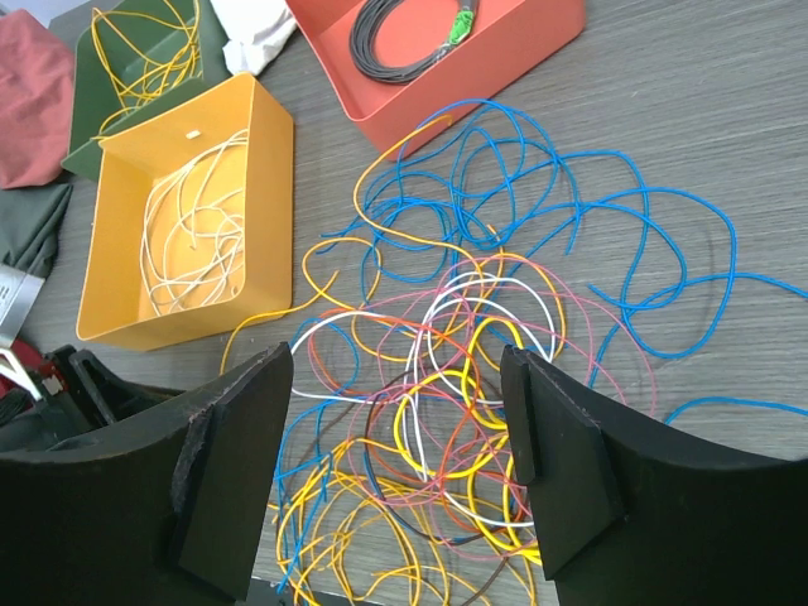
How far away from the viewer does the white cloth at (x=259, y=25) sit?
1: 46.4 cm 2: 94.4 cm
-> 1: 46.4 cm
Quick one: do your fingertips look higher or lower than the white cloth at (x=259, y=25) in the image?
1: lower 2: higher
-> 1: lower
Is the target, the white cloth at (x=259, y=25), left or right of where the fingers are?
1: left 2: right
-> 1: left
